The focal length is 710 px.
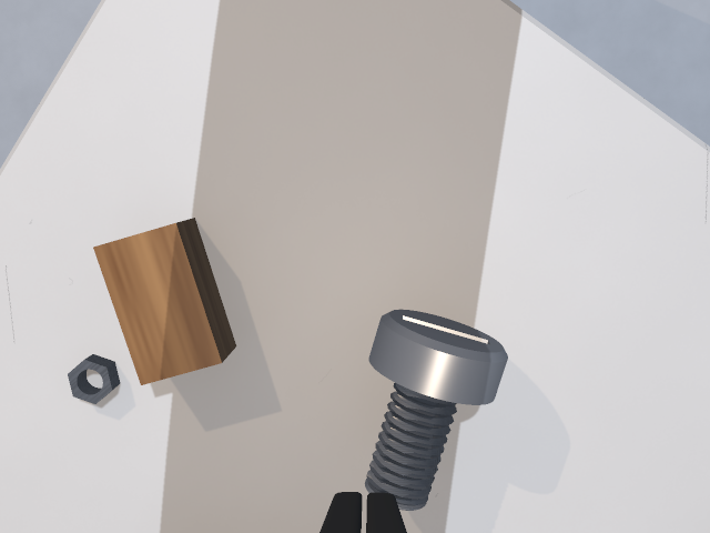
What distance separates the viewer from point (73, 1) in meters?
1.010

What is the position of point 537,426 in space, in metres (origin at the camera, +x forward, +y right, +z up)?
(0.225, 0.058, -0.051)

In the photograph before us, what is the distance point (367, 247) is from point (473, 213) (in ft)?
0.112

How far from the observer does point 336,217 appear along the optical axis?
8.62 inches

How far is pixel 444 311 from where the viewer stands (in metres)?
0.221

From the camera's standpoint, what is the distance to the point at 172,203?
0.221 metres

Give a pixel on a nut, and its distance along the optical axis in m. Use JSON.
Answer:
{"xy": [82, 383], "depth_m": 0.228}

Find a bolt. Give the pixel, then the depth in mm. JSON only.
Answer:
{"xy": [416, 418], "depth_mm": 199}

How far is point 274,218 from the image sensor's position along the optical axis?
0.722 ft

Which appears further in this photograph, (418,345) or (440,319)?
(440,319)

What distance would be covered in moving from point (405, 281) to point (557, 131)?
0.212 ft

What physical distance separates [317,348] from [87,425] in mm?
80

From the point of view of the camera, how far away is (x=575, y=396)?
0.731 feet

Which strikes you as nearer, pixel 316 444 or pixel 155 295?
pixel 155 295

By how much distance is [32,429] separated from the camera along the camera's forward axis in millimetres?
235

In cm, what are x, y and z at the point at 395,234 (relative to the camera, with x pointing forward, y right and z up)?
(21.9, 1.3, 1.0)

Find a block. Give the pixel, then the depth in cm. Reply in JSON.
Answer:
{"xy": [166, 301], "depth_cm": 20.6}

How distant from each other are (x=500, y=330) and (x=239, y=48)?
118 millimetres

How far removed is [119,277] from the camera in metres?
0.206
